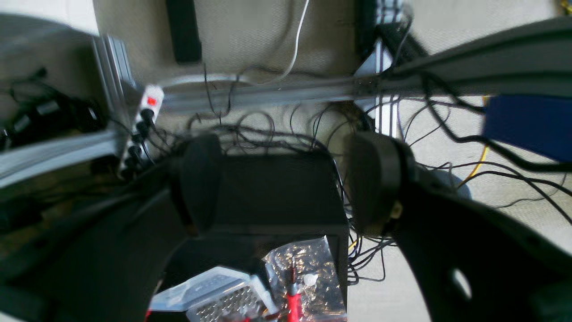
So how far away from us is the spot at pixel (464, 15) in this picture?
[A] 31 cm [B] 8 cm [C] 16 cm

A

